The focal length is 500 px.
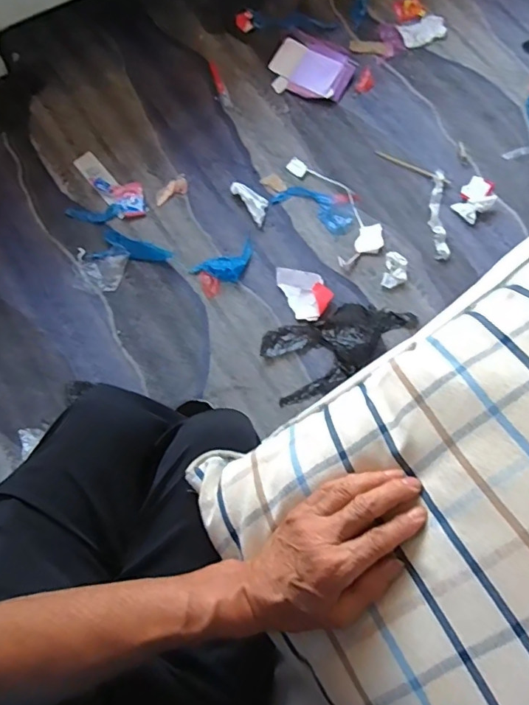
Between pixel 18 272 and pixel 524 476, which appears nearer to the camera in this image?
pixel 524 476

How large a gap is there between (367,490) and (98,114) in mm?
1114

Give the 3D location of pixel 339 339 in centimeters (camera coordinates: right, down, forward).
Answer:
(15.5, -2.6, 104.7)

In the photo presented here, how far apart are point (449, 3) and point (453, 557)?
1.358 m

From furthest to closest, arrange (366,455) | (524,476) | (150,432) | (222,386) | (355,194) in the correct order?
(355,194) → (222,386) → (150,432) → (366,455) → (524,476)

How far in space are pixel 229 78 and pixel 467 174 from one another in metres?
0.592

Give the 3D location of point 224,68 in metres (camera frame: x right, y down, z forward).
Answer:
(-0.094, -0.672, 1.203)

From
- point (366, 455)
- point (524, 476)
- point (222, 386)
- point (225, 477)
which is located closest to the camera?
point (524, 476)

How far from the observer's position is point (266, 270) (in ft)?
3.579

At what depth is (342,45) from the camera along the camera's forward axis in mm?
1196

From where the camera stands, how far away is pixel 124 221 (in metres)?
1.117

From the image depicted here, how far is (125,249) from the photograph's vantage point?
1092 mm

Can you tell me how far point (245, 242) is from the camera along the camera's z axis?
1.108 metres

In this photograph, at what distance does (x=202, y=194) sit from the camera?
112.9 cm

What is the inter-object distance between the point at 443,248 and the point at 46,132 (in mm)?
919

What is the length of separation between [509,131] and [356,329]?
0.583m

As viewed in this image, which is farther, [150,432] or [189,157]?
[189,157]

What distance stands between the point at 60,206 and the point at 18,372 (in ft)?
1.225

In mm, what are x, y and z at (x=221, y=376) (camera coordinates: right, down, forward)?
(-88, 48, 1032)

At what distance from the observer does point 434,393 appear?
0.404 m

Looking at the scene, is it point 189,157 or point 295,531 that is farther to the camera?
point 189,157

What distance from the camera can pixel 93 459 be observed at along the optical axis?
1.819ft

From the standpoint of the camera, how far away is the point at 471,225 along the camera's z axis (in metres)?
1.108
